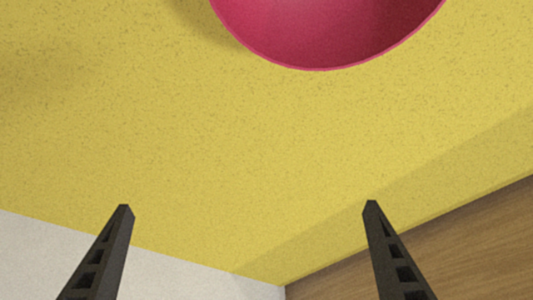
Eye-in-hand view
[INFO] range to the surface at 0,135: 41.3 centimetres
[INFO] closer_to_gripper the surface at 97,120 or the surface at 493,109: the surface at 97,120
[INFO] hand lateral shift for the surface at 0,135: 31.6 centimetres left
